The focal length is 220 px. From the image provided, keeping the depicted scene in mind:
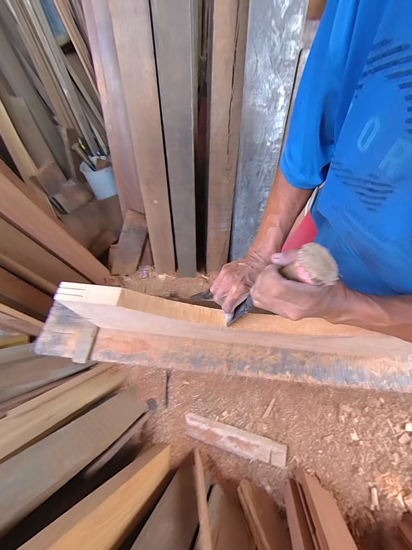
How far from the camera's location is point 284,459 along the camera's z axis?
0.656 metres

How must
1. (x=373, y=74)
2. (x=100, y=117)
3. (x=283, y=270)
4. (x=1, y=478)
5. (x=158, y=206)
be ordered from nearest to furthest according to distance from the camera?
(x=373, y=74) < (x=283, y=270) < (x=1, y=478) < (x=158, y=206) < (x=100, y=117)

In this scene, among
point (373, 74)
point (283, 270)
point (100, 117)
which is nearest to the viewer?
point (373, 74)

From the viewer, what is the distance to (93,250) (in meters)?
1.261

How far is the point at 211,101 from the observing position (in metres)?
0.784

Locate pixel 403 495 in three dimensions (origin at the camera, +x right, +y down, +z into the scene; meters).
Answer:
(0.556, 0.618, 0.600)

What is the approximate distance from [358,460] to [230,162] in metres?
1.119

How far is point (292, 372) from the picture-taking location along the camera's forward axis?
20.49 inches

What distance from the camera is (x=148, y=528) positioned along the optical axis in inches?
19.19

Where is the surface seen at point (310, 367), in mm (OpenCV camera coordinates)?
(255, 223, 522)

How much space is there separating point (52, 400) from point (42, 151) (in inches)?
45.69

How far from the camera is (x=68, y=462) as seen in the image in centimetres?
54.2

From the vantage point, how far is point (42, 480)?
48.7cm

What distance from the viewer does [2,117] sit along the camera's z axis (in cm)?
92.9

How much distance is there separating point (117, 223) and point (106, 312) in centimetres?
107.6

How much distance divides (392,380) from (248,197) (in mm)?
753

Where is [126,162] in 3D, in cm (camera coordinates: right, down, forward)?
(-37.8, -53.7, 103.2)

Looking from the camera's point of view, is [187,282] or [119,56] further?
[187,282]

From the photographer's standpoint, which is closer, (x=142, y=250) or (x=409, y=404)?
(x=409, y=404)

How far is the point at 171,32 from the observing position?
651mm

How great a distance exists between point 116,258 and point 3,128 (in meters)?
0.718

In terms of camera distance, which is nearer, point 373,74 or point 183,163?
point 373,74

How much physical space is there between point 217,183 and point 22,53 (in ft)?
3.110
